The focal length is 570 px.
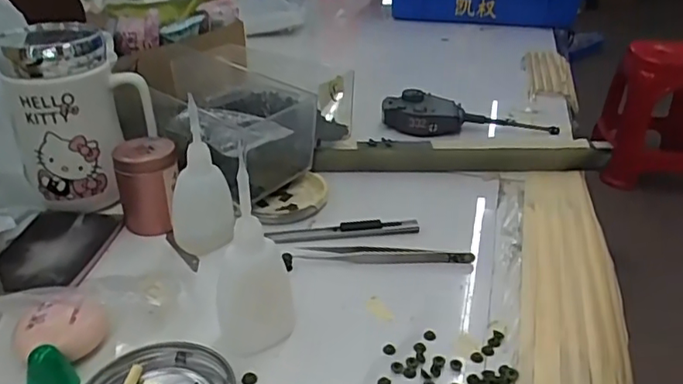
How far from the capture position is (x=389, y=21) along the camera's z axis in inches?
42.80

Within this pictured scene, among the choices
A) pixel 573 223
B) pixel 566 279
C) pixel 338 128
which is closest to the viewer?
pixel 566 279

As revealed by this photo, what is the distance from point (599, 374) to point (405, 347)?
0.110 m

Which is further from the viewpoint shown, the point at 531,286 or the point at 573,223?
the point at 573,223

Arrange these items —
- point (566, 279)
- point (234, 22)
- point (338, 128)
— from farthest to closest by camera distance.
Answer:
point (234, 22) > point (338, 128) > point (566, 279)

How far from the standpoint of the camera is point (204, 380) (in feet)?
1.055

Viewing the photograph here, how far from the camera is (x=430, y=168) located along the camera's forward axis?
538 mm

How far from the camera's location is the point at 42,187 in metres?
0.455

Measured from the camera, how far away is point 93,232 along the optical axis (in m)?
0.441

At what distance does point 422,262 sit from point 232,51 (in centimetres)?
37.0

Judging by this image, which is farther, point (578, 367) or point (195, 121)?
point (195, 121)

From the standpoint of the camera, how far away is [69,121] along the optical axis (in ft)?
1.417

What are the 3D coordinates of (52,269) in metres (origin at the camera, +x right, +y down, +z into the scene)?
(-0.194, 0.052, 0.395)

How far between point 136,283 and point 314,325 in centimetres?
12.0

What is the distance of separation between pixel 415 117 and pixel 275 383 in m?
0.349

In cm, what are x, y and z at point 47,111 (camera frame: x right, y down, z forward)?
(-21.3, -5.8, 42.3)

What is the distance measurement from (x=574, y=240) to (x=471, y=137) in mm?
223

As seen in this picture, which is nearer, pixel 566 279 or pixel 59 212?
pixel 566 279

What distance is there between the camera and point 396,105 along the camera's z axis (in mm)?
618

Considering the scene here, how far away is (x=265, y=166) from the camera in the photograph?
53.7 cm

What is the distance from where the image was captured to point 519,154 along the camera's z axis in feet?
1.724

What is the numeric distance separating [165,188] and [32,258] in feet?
0.331

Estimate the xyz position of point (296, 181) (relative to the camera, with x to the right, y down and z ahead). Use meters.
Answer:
(-0.039, -0.009, 0.510)
